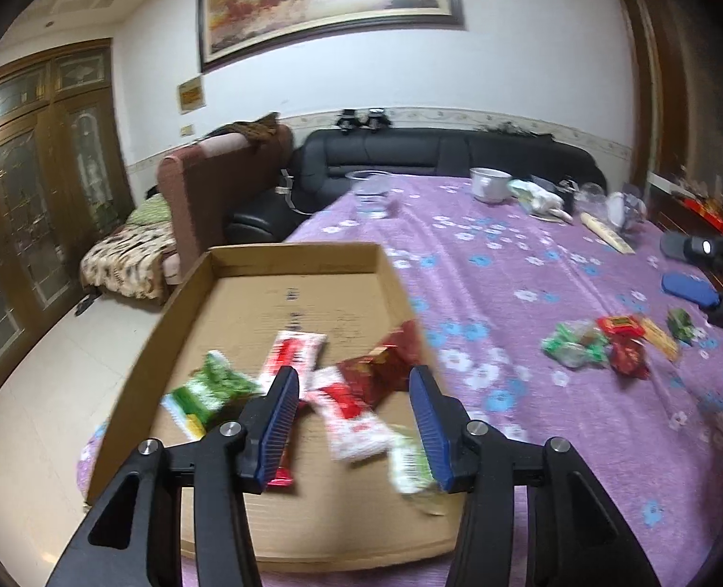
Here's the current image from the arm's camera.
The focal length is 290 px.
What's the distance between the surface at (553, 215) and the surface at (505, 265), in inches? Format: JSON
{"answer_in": 11.3}
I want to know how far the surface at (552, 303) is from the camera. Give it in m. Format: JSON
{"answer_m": 0.283}
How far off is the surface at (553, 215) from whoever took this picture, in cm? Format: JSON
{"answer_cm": 49.8}
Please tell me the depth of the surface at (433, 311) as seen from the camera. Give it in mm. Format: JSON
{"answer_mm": 283}
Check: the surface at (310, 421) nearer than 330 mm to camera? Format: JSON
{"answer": true}
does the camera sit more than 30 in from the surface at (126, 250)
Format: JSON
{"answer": true}
